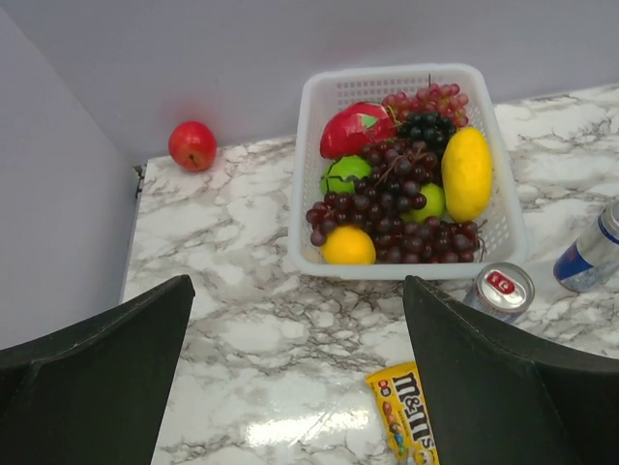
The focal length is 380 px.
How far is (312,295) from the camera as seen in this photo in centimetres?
51.7

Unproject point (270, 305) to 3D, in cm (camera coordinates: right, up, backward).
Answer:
(-5.7, -9.3, -51.8)

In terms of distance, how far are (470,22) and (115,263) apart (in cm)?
65.4

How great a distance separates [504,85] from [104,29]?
0.62 meters

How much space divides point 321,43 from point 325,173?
19.5cm

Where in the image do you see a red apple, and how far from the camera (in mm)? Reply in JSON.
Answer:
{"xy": [192, 145], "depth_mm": 613}

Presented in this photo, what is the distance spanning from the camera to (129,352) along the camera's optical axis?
10.1cm

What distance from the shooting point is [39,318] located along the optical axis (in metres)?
0.45

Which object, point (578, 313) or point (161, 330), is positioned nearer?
point (161, 330)

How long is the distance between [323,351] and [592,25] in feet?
2.01

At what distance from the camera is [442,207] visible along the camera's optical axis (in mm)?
485

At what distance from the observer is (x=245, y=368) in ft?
1.57

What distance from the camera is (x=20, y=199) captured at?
1.460 feet

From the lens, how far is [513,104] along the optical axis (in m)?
0.65

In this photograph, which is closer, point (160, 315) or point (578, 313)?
point (160, 315)

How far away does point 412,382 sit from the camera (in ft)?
1.40

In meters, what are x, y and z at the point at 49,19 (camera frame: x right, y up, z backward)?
(-0.334, 0.276, -0.477)

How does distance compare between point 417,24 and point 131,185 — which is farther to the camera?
point 131,185
